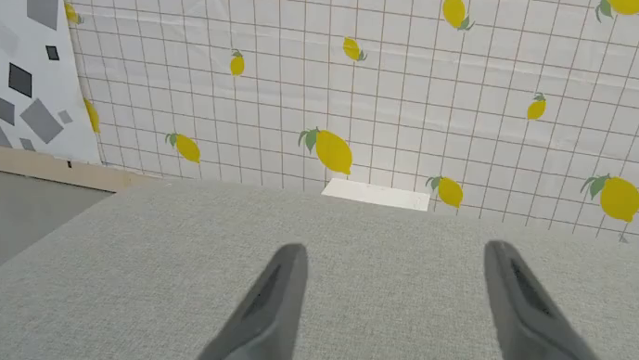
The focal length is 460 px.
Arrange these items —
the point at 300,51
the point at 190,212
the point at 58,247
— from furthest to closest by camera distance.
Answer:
1. the point at 300,51
2. the point at 190,212
3. the point at 58,247

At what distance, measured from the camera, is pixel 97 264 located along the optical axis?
14.23 inches

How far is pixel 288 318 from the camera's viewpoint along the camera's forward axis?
0.092m

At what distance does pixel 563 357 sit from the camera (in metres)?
0.067

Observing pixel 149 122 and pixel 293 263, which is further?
pixel 149 122

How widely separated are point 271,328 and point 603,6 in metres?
0.874

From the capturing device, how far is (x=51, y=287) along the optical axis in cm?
33.8

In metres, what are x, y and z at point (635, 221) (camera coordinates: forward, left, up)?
(0.849, -0.649, -0.080)

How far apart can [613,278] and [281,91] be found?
2.486 ft

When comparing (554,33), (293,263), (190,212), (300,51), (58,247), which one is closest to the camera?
(293,263)

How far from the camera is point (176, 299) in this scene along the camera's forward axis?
1.029 feet

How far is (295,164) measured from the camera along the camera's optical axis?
1.033 m

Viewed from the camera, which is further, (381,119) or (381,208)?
(381,119)

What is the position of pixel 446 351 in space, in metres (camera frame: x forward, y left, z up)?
(0.259, -0.077, -0.104)

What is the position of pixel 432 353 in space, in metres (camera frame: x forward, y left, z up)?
(0.258, -0.068, -0.104)

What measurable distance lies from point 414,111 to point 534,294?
0.849m

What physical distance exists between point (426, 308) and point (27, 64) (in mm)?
1169

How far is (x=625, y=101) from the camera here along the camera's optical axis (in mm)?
775

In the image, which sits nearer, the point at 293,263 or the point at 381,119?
the point at 293,263

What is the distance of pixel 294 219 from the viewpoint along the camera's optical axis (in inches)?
16.55

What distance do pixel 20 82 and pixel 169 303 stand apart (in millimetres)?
1086

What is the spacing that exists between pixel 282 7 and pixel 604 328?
2.617 feet

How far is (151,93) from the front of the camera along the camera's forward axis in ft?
3.490
